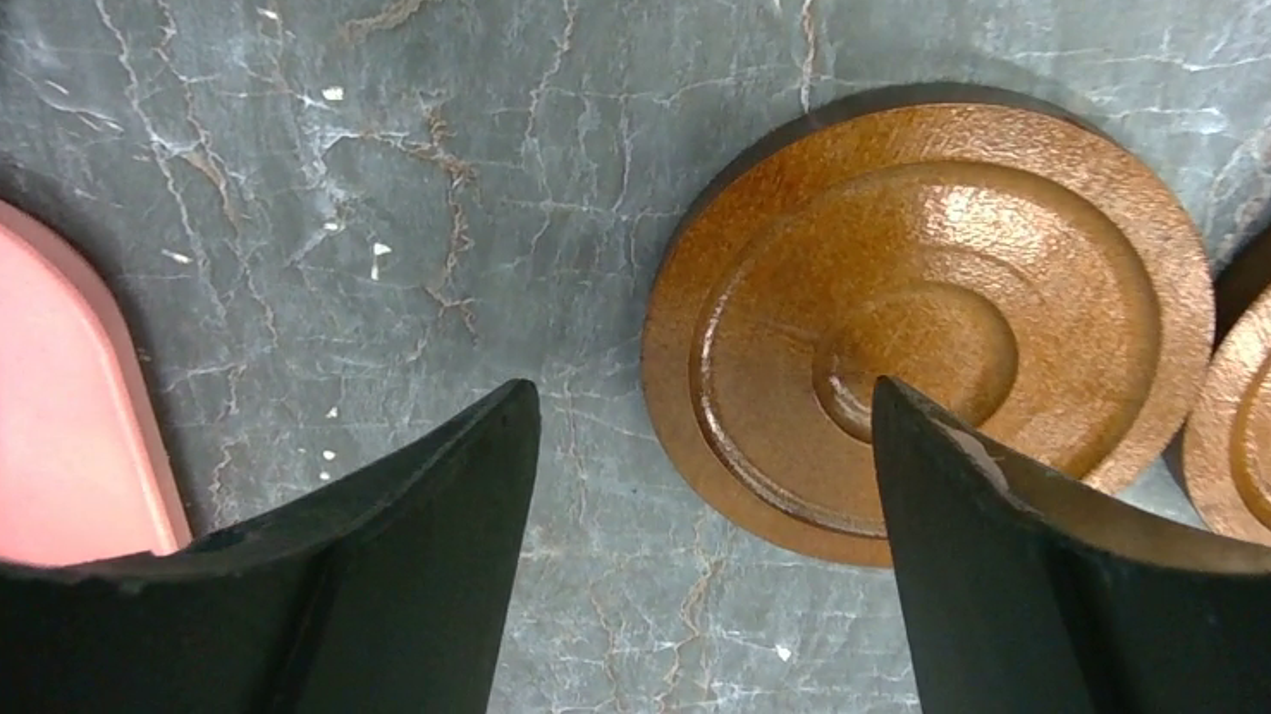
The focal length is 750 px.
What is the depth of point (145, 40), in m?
0.131
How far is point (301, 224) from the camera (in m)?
0.148
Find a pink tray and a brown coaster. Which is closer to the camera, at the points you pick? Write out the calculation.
Pink tray: pixel (74, 494), depth ≈ 18.5 cm
Brown coaster: pixel (939, 245), depth ≈ 13.5 cm
Compare the depths: 13.5 < 18.5
Closer to the camera: brown coaster
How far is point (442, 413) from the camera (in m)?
0.171
